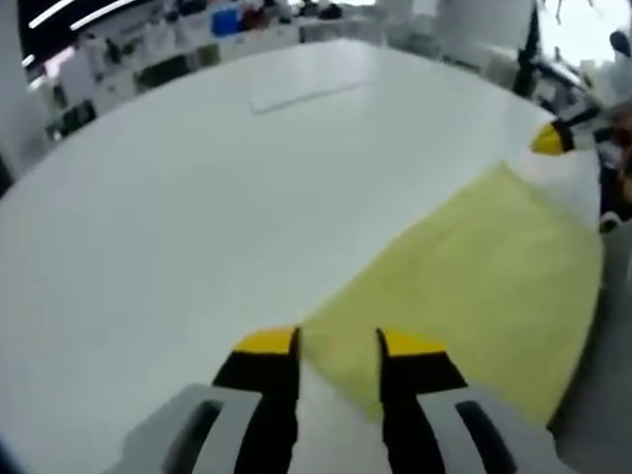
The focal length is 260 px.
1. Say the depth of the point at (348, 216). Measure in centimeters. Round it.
26
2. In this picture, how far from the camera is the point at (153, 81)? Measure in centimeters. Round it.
215
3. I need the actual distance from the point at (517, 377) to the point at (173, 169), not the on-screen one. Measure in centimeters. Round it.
48
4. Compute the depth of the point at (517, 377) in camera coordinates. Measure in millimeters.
139
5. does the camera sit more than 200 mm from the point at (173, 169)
Yep
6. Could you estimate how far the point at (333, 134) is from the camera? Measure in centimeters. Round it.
37
